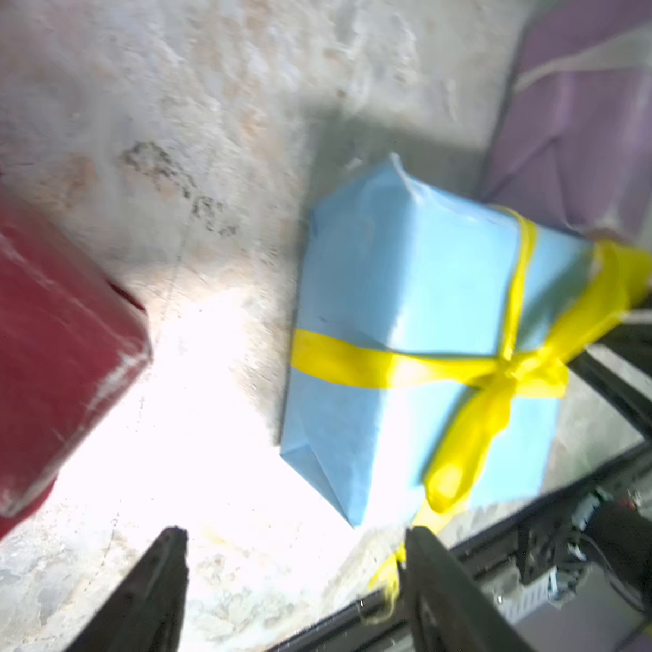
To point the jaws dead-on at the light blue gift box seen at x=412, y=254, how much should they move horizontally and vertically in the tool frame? That's 4.4 centimeters right and 5.0 centimeters up.
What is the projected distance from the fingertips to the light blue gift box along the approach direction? 7.3 centimeters more.
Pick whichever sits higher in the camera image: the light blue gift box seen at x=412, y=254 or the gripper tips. In the camera image, the light blue gift box seen at x=412, y=254 appears higher than the gripper tips.
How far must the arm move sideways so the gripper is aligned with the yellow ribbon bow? About 9.6 centimeters right, I think.
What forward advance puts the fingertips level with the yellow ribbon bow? Still 7.7 centimeters.
